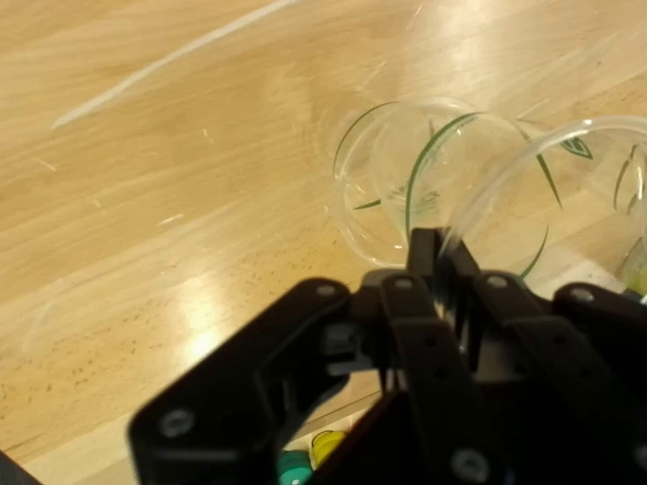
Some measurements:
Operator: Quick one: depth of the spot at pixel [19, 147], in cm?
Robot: Roughly 29.2 cm.
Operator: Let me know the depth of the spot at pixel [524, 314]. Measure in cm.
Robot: I'd estimate 10.7 cm.
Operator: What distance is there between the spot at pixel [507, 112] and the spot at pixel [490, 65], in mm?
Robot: It comes to 41 mm.
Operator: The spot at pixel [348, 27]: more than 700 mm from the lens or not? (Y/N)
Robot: N
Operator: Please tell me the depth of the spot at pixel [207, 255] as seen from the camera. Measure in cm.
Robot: The camera is 35.5 cm from the spot at pixel [207, 255].
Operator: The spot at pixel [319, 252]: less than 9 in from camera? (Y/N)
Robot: N
